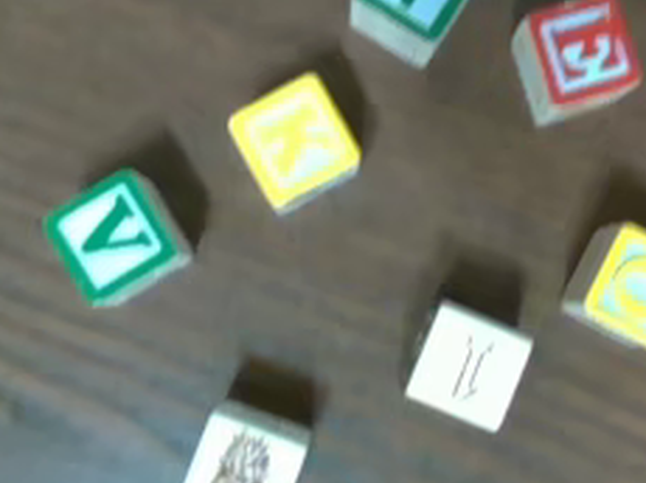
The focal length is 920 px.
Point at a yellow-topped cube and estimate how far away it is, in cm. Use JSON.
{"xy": [293, 139], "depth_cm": 27.0}
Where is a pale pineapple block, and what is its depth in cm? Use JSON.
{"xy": [251, 456], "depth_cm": 26.6}
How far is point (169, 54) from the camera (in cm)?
30.0
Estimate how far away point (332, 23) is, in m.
0.304
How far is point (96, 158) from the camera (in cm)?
29.8
